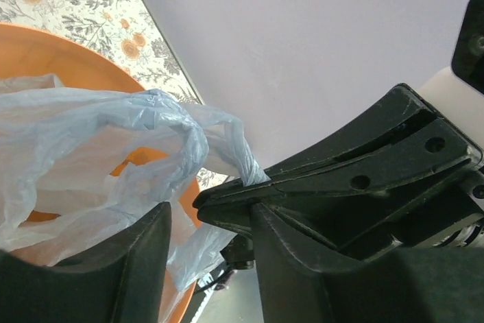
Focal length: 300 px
[INFO] the bag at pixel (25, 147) lateral offset from jaws: left by 103 millimetres
[INFO] camera range to the bag: 161 millimetres
